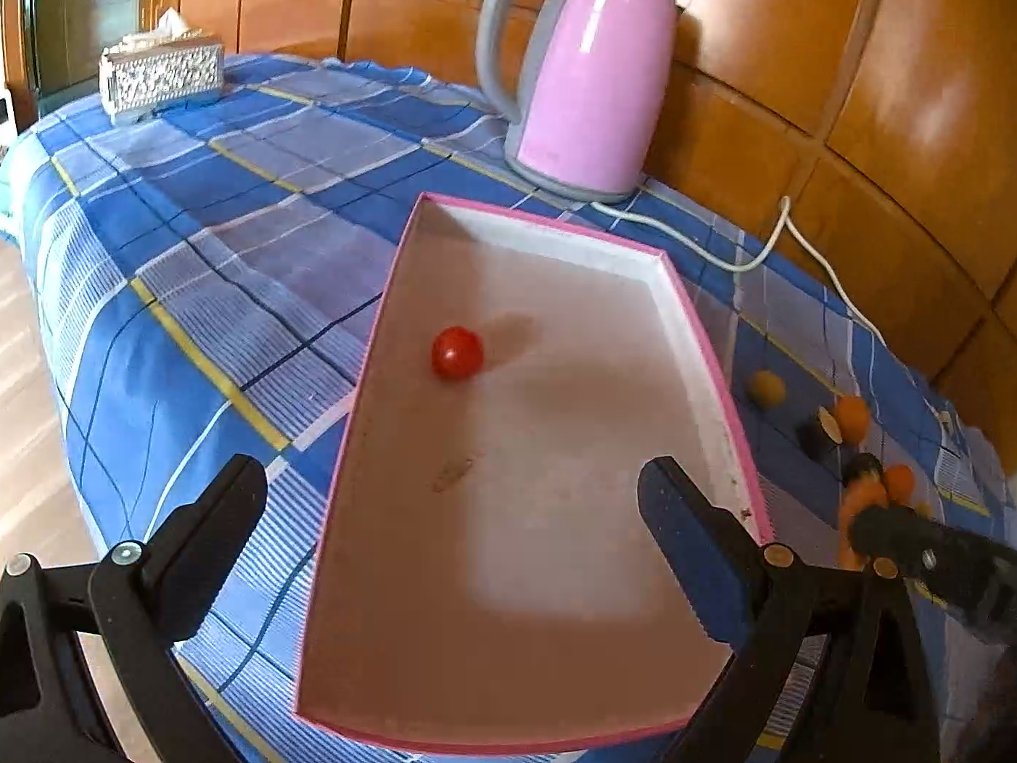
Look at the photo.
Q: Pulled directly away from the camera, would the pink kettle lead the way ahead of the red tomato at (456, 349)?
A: yes
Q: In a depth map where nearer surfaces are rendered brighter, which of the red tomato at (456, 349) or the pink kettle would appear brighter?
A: the red tomato
